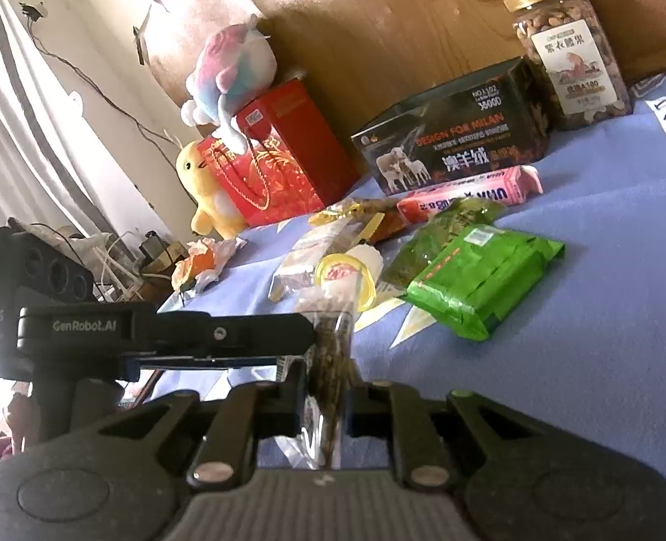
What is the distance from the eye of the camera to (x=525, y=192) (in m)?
0.24

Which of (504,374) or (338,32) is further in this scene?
(338,32)

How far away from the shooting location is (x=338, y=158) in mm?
549

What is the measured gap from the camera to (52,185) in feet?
3.22

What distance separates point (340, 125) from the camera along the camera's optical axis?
564 mm

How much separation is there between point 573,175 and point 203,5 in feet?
2.08

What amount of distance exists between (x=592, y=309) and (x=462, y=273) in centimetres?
7.5

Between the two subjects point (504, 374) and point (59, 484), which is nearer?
point (59, 484)

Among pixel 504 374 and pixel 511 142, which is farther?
pixel 511 142

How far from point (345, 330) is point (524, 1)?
0.35 m

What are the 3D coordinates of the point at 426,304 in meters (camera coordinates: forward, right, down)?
(0.200, 0.052, 0.019)

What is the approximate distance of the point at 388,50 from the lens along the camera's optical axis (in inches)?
17.13

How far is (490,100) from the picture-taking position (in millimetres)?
274

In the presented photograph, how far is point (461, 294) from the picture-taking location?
179 mm

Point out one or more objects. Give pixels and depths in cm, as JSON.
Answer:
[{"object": "seed bag", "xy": [329, 353], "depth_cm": 13.2}]

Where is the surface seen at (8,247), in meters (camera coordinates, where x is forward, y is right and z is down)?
(0.143, -0.179, -0.014)

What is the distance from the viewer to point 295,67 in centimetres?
52.3

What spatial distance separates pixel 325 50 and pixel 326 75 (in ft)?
0.14
